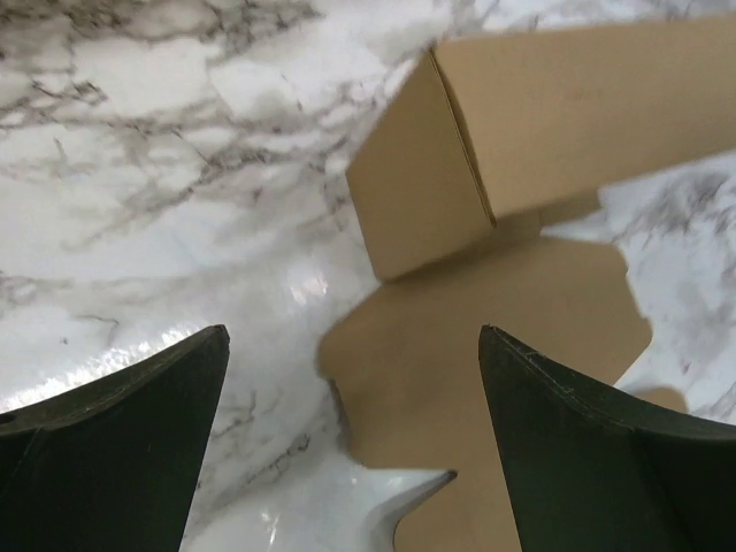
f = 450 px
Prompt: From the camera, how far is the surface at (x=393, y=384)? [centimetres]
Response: 21.7 cm

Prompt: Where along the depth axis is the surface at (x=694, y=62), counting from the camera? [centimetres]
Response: 16.7 cm

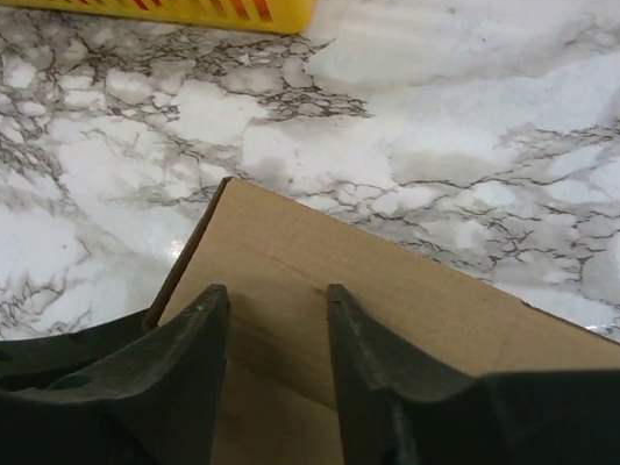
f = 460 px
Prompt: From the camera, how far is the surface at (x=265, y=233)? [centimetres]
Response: 15.6 cm

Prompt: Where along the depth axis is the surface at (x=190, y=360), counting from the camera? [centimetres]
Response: 9.3 cm

